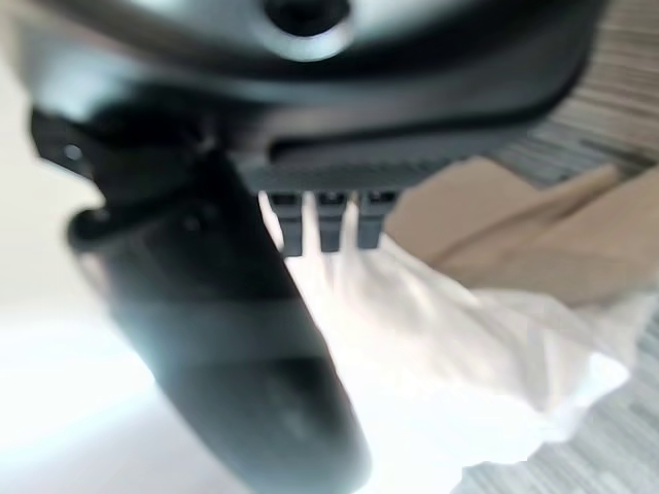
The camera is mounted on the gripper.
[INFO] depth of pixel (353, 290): 35 cm.
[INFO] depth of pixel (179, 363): 7 cm.
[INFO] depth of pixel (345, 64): 5 cm.
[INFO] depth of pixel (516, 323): 30 cm.
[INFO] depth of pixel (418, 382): 32 cm.
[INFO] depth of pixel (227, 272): 6 cm.
